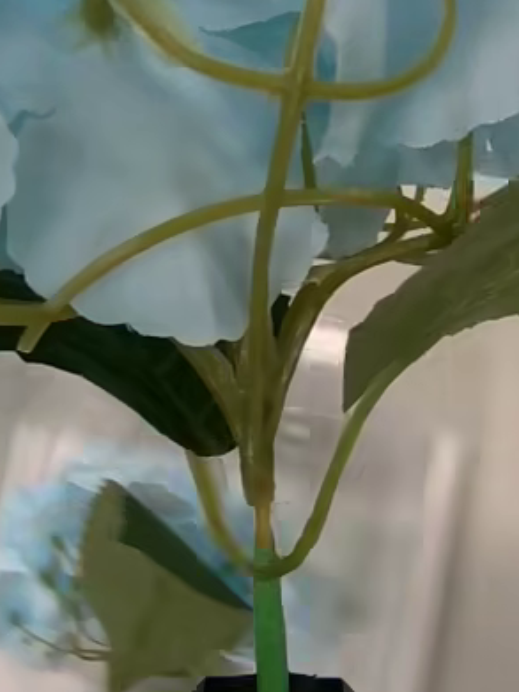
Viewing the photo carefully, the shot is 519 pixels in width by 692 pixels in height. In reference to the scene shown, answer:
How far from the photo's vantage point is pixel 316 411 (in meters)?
0.368

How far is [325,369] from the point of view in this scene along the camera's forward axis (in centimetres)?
37.7

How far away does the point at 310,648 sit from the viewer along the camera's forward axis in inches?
13.75

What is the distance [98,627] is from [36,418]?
131 millimetres

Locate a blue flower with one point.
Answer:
[193,50]

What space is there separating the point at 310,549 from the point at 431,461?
0.078 meters

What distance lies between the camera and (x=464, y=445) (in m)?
0.359

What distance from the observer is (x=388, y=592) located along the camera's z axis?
34.8 cm

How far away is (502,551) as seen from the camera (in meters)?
0.344

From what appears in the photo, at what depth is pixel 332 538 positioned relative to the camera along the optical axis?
36.0cm

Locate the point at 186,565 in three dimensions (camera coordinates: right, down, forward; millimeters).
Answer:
(-30, 91, 286)

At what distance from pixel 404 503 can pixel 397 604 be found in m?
0.050

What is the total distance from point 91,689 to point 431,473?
0.705ft

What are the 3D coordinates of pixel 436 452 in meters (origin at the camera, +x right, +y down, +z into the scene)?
(0.093, 0.056, 0.361)

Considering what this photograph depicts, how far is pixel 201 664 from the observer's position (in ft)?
0.973
